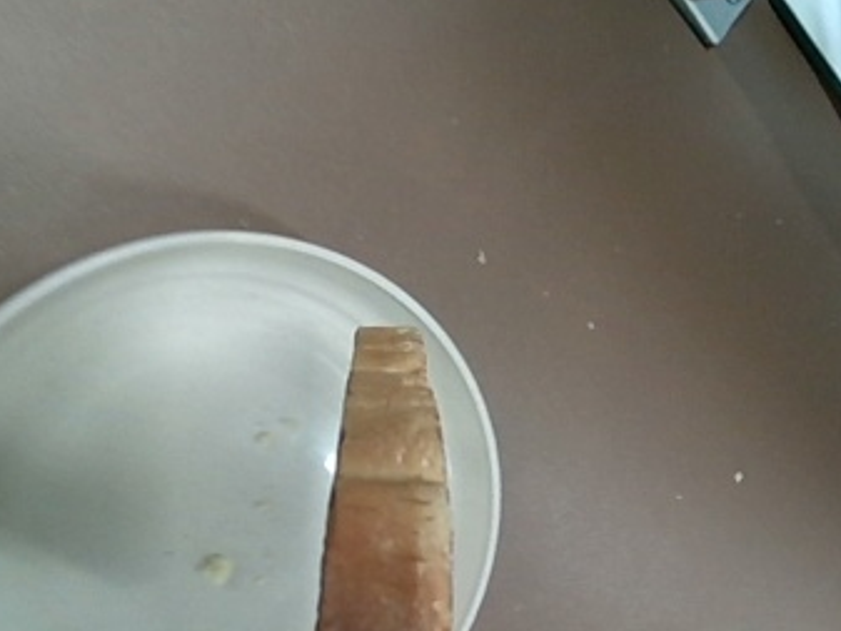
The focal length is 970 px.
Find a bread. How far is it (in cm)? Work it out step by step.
Location: (385, 627)
Edge pixels: (322, 570), (451, 583)
Span in the image = sqrt((451 - 322)**2 + (583 - 570)**2) = 130 px
Actual span ~ 1.8 cm
Depth = focal length * actual span / span in the image = 970 * 1.8 / 130 = 13.4 cm
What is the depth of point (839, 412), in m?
0.478
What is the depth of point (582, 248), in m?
0.376
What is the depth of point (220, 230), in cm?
30.5
